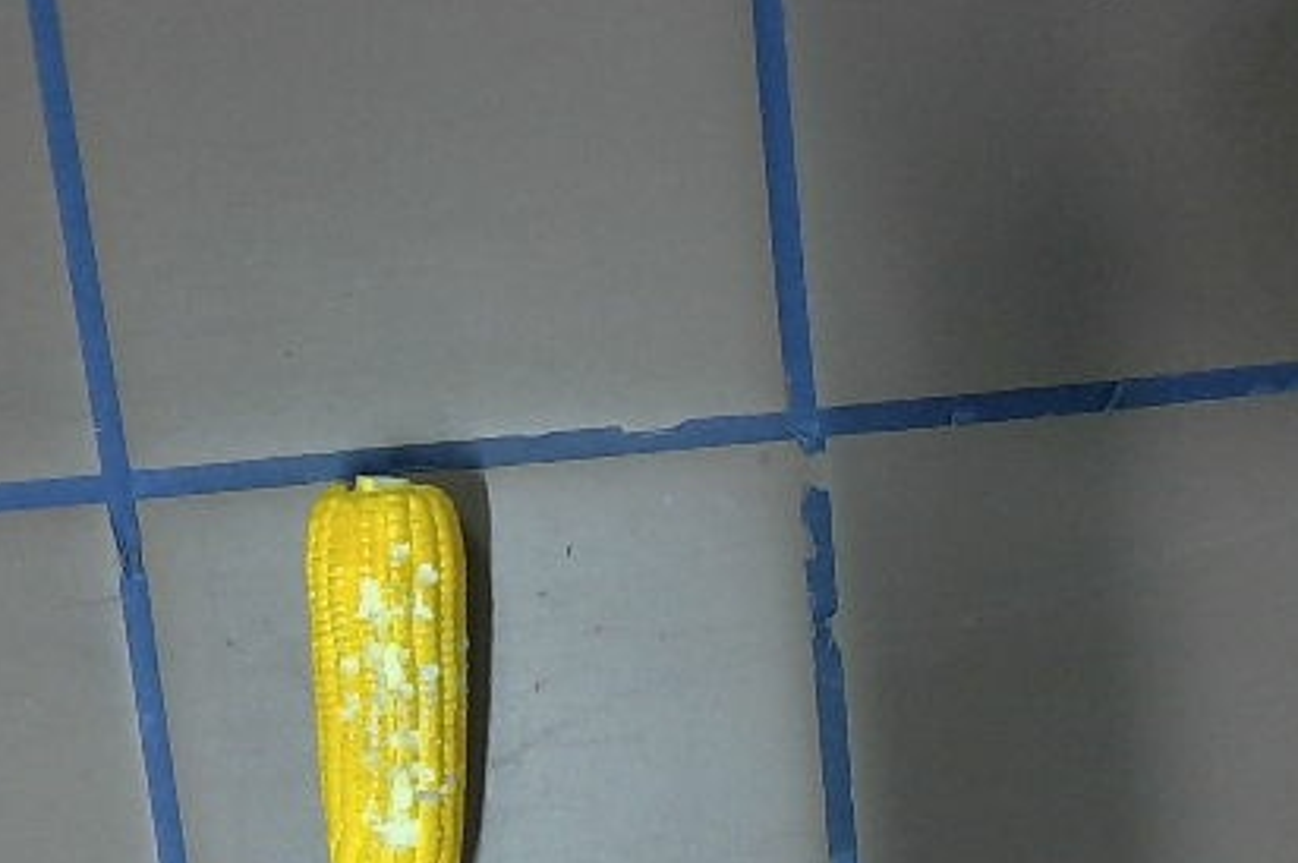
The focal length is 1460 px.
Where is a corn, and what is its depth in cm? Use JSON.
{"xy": [389, 644], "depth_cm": 46.1}
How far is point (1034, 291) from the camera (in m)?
0.484
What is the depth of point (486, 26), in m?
0.477
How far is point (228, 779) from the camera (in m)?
0.518
